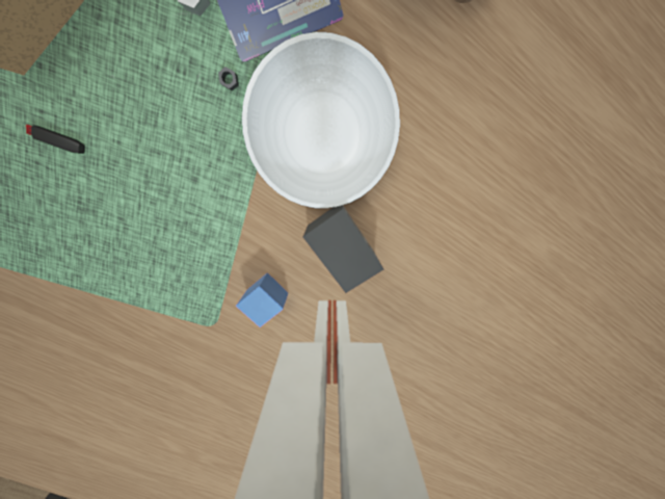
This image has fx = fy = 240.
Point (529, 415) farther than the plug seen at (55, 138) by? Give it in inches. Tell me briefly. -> Close to 4.7 in.
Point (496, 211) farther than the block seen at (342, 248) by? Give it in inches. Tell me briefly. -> Close to 1.4 in.
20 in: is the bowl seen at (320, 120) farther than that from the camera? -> no
